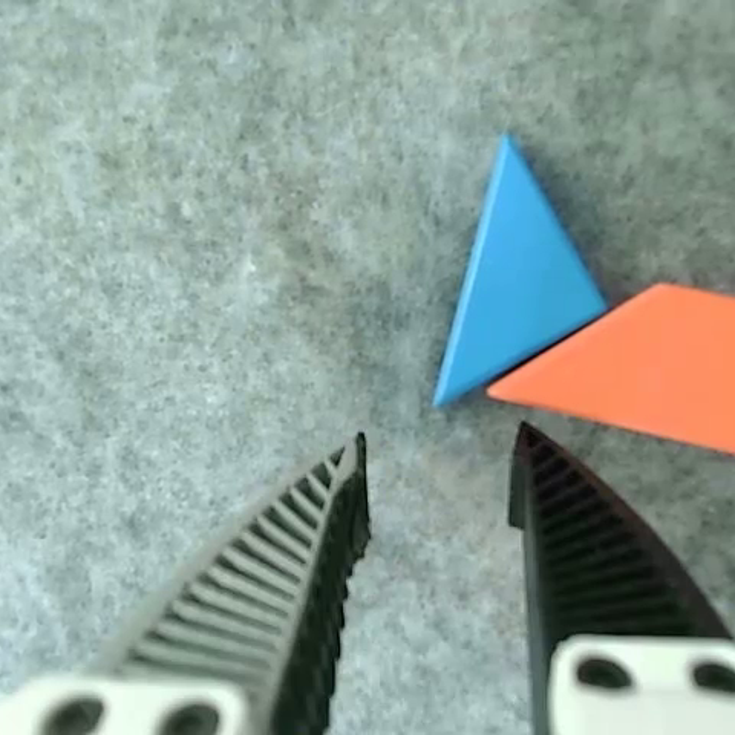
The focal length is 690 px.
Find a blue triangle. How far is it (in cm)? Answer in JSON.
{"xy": [518, 285], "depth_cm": 11.4}
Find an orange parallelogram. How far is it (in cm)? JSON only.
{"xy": [717, 368], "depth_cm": 11.2}
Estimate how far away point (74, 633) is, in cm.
14.5
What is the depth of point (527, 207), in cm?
11.2
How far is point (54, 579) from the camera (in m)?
0.142
